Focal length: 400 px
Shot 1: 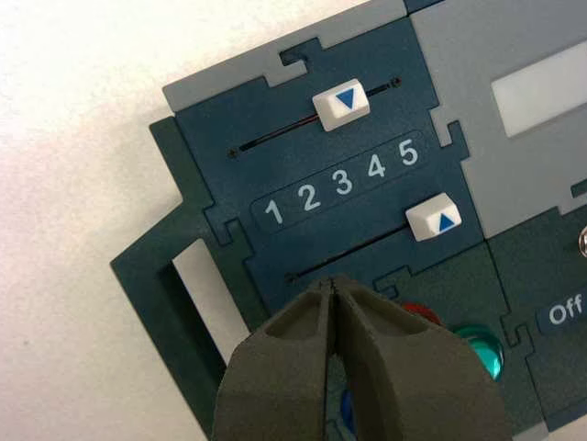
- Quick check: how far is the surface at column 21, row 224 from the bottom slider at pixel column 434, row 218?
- Approx. 22.5 cm
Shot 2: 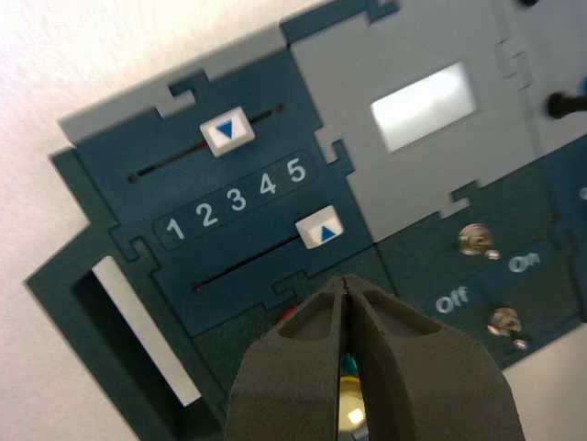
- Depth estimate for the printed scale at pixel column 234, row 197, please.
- Approx. 18.0 cm
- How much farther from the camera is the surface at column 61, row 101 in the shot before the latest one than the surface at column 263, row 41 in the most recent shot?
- 5.4 cm
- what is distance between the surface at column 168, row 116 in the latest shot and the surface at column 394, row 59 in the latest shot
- Approx. 10.3 cm
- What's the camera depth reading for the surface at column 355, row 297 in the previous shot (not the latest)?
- Approx. 11.2 cm
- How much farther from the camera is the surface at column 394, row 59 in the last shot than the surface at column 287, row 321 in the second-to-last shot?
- 8.2 cm
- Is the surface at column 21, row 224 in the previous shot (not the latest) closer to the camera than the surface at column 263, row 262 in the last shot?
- No
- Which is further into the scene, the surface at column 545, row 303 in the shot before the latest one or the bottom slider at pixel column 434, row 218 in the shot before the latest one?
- The surface at column 545, row 303 in the shot before the latest one
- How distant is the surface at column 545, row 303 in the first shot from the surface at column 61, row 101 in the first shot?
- Approx. 27.1 cm
